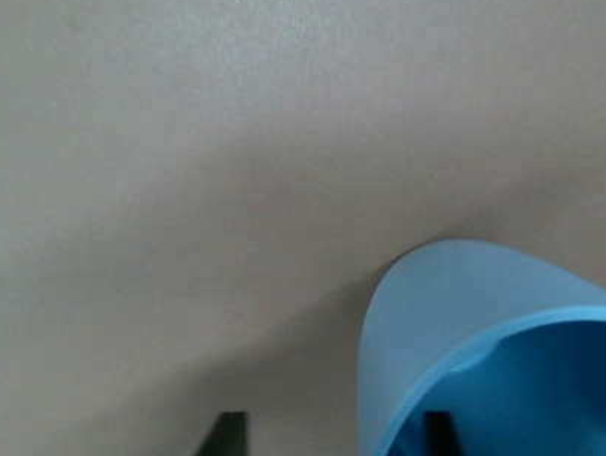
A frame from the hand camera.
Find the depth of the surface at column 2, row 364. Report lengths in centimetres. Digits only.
20.8
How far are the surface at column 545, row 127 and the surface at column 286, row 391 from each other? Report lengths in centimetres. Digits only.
12.9
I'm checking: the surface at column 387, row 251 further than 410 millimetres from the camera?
No.
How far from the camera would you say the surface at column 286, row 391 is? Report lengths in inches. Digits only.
8.2
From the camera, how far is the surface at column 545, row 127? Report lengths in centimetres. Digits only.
18.5
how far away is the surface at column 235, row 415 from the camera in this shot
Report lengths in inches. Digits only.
6.2
